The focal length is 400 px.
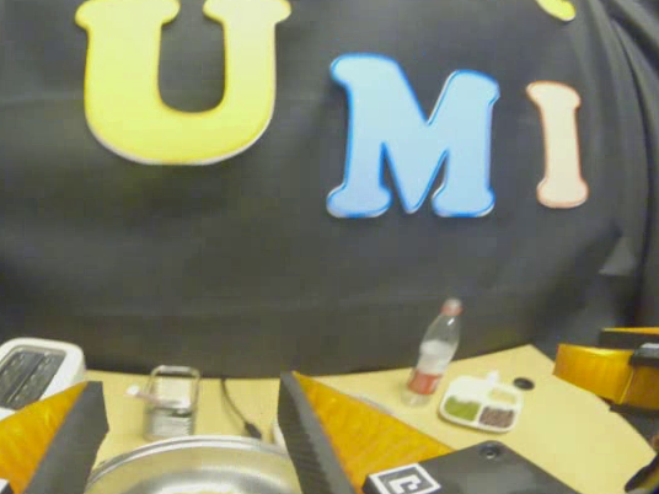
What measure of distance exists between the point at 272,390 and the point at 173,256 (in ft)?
1.142

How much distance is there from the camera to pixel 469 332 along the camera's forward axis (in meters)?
0.865

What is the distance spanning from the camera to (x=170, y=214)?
59.6 cm

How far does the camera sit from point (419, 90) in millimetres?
702

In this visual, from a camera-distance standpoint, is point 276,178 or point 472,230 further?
point 472,230

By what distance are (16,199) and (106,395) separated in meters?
0.438

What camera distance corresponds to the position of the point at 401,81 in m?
0.681

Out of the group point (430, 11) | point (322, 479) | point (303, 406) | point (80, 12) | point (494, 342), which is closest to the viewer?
point (322, 479)

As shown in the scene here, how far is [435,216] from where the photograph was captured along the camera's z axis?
0.760 m

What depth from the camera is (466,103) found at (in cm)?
73.7

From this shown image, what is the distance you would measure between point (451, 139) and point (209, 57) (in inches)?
19.25

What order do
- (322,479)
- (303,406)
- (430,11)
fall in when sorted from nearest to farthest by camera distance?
1. (322,479)
2. (303,406)
3. (430,11)

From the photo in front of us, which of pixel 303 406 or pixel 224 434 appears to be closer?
pixel 303 406

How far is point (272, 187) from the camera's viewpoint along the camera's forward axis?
644mm

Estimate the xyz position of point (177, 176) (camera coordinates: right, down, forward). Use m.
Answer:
(-0.239, -0.129, 0.582)

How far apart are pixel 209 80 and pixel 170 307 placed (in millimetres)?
455

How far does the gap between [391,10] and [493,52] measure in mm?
277

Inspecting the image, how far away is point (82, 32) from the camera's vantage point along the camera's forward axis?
18.23 inches

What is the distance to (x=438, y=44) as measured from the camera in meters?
0.702

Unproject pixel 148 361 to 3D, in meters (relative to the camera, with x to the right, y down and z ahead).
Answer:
(-0.328, 0.261, 0.668)

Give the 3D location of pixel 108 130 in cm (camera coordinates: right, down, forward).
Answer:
(-33.6, -20.9, 51.7)

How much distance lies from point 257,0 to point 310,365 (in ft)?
2.605

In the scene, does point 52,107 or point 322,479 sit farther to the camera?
point 52,107
